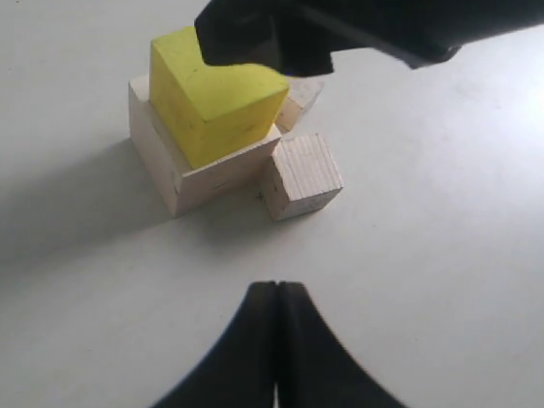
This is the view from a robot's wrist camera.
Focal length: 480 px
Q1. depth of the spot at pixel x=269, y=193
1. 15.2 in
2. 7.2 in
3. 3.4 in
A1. 1

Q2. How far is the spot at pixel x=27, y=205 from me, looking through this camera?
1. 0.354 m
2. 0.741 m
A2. 1

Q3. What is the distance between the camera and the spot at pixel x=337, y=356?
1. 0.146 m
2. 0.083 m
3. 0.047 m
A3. 2

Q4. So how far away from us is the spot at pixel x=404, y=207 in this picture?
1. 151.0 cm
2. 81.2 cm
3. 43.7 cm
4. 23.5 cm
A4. 3

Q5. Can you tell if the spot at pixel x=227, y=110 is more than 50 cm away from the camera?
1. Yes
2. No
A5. 2

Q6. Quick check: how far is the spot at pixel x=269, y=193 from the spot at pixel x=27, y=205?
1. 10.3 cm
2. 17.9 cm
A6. 2

